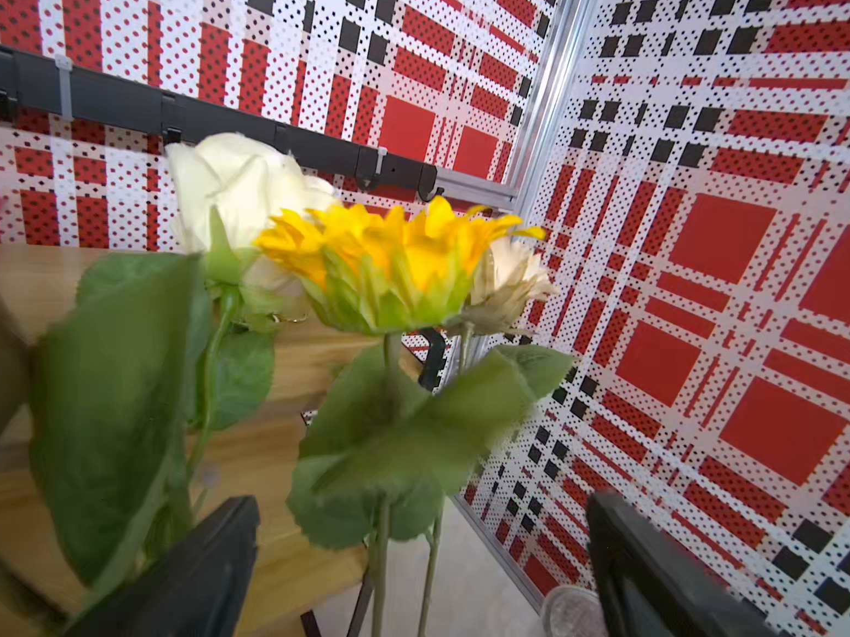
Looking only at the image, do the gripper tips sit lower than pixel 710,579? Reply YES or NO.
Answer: NO.
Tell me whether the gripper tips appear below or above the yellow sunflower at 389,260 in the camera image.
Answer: Below.
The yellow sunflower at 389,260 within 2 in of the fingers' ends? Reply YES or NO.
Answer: NO.
